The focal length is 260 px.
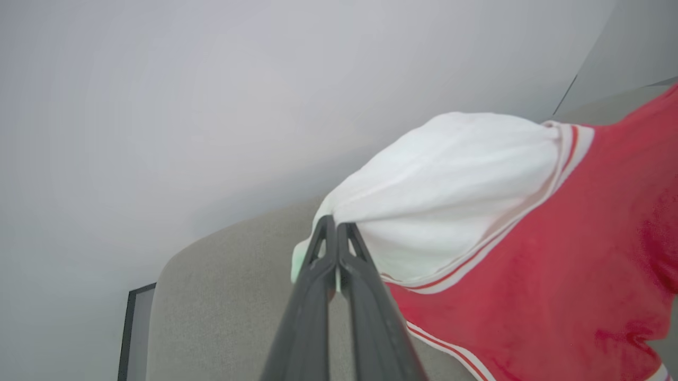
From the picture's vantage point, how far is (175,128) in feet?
1.407

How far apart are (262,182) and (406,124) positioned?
0.337m

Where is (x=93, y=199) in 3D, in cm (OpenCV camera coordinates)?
(-46.8, 3.7, 47.9)

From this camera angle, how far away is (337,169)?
599mm

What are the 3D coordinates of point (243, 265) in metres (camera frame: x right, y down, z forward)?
(-0.145, 0.133, 0.398)

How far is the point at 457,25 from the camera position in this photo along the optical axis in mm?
413

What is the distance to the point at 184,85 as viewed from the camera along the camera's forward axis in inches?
14.89

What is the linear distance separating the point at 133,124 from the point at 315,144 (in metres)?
0.308

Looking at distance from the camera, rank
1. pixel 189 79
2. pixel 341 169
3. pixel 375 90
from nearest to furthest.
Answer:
pixel 189 79 < pixel 375 90 < pixel 341 169

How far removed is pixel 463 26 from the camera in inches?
16.46

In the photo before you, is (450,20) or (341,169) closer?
(450,20)

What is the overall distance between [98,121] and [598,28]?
0.922 metres

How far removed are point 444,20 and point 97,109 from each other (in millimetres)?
545

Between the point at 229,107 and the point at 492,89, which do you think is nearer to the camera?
the point at 229,107

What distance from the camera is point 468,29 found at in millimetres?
425

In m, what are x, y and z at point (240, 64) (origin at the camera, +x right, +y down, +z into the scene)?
(-0.141, -0.169, 0.374)

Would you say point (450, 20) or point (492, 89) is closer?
point (450, 20)

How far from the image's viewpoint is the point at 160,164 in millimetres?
473

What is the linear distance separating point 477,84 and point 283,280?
51.9 cm

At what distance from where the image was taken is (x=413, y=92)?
0.495 meters

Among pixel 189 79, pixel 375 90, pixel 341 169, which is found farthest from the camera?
pixel 341 169

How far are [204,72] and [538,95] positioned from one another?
0.697 m

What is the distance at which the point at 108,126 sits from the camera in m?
0.396
